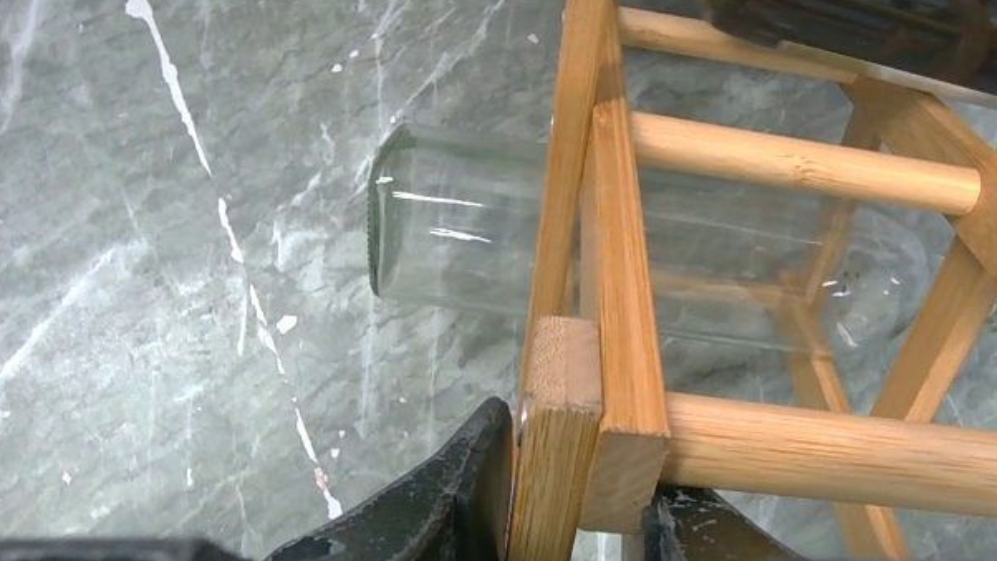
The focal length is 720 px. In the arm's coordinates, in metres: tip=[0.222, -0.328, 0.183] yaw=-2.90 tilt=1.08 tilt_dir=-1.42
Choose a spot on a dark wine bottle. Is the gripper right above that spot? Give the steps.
Dark wine bottle: pixel (936, 9)
Spot straight below the gripper: (571, 424)
Error right in the picture ≈ 0.106 m
Error up in the picture ≈ 0.124 m
Picture right, in the arm's axes = (cos(yaw), sin(yaw)) = (cos(-2.90), sin(-2.90)) = (-0.971, -0.239)
Picture up, in the arm's axes = (-sin(yaw), cos(yaw)) = (0.239, -0.971)
Move = error right × picture right + error up × picture up = 0.106 × (-0.971, -0.239) + 0.124 × (0.239, -0.971) = (-0.073, -0.146) m
Target = tip + move = (0.222, -0.328) + (-0.073, -0.146) = (0.149, -0.474) m
Distance to move = √((-0.073)² + (-0.146)²) = 0.163 m
Lined up (within 0.02 m)? 0.163 ≥ 0.02, so no
